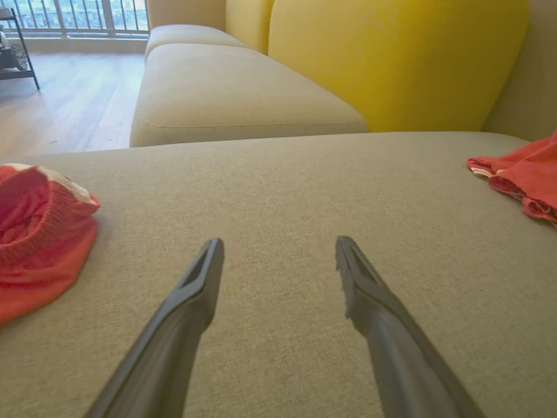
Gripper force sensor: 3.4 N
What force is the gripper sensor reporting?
The gripper force sensor reads 3.4 N.
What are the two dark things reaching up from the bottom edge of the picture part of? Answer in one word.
Gripper
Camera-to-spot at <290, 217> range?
about 265 mm
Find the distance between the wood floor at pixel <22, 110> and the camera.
about 1518 mm
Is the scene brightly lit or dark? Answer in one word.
Bright
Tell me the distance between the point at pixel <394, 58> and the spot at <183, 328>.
about 784 mm
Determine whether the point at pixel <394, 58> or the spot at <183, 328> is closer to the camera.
the spot at <183, 328>
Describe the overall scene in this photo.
A two-fingered gripper reaches over a beige upholstered surface with red fabric items lying at the left and right. Behind it are more sofa seating and a large yellow cushioned piece. A pale floor and a railing outside a window are visible at the upper left.
